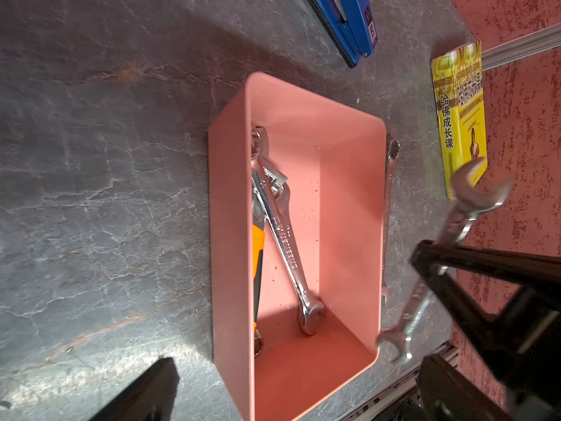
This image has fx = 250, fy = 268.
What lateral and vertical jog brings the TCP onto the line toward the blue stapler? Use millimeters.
54 mm right and 156 mm up.
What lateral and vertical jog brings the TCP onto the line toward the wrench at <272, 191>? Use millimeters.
26 mm left and 2 mm up.
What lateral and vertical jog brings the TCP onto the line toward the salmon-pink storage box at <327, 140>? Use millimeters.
33 mm right and 37 mm up.
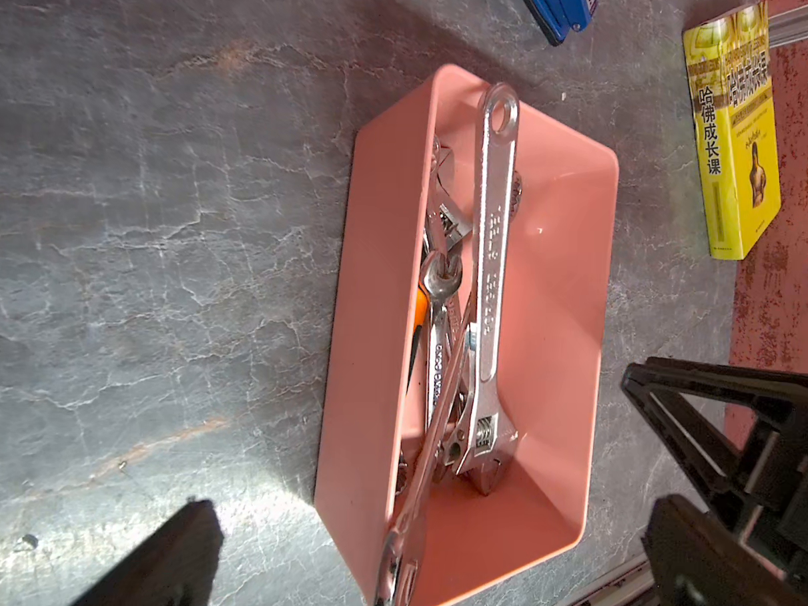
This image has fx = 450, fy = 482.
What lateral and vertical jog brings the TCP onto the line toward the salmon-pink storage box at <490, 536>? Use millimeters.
33 mm right and 167 mm down.
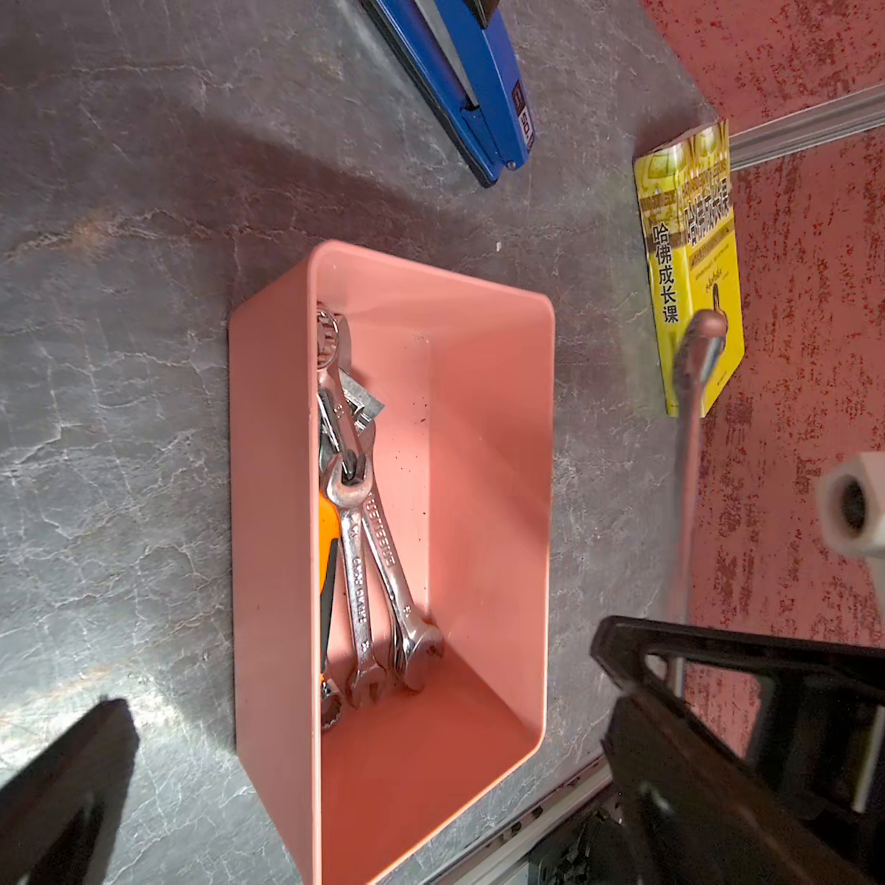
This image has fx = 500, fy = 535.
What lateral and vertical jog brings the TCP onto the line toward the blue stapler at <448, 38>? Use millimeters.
44 mm right and 152 mm up.
